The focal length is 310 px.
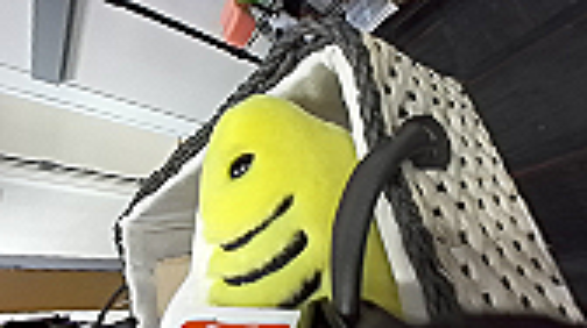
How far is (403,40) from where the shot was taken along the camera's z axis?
115.9cm

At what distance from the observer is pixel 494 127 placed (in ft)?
2.76

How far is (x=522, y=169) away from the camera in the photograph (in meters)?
0.77

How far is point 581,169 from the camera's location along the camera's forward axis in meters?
0.68

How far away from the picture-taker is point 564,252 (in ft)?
2.21

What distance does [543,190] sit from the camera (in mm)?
729
